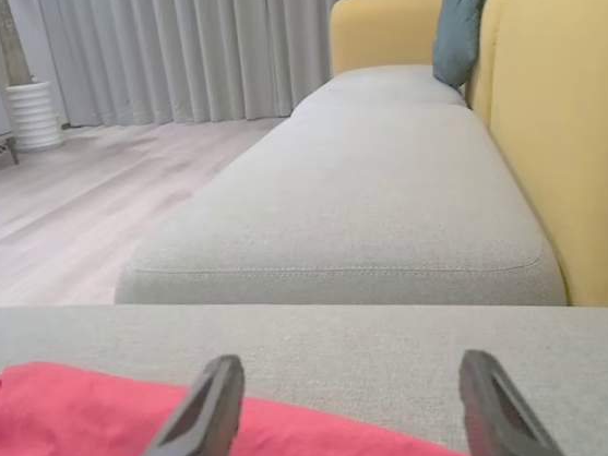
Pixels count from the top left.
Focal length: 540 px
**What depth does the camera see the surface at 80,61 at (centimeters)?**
~405.2 centimeters

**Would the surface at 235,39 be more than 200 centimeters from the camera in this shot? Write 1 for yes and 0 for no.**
1

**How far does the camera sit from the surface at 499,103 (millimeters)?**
~1295 millimeters

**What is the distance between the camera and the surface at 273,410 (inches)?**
~9.5 inches

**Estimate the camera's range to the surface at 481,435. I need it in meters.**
~0.082 meters

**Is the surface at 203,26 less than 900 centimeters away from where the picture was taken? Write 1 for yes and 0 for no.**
1

